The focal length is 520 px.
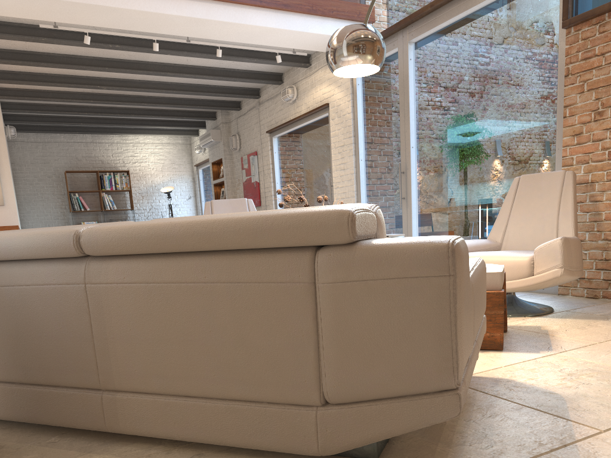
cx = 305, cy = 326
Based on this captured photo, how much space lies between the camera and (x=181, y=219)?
1.54 metres

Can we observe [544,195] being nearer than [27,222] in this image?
Yes

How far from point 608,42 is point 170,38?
446 cm

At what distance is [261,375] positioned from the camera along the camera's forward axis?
4.91 feet

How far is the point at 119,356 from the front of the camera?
1681mm

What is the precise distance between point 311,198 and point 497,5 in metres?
3.87

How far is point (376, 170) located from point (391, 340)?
5.54 metres

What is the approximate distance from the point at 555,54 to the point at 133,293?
416 centimetres

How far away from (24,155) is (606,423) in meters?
12.3

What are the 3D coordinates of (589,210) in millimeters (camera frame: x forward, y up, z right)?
(4003, 891, 2188)

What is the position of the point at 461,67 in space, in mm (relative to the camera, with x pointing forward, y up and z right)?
(5039, 2508, 1511)

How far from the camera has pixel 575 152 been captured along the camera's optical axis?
4040 mm

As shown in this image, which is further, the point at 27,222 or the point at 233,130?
the point at 27,222

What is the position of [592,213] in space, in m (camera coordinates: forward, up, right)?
(3.98, 0.86, 2.20)

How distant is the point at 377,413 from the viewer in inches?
54.4

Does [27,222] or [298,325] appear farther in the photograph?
[27,222]

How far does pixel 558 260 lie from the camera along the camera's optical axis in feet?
10.4

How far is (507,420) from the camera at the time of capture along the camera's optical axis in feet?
5.83

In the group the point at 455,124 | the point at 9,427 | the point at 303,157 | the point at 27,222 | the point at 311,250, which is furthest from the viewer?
the point at 27,222

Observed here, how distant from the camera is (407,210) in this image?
5.94m

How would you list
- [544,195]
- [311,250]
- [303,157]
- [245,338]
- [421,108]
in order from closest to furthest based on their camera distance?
[311,250] → [245,338] → [544,195] → [421,108] → [303,157]

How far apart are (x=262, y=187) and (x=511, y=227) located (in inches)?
236

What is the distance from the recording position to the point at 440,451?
5.16ft
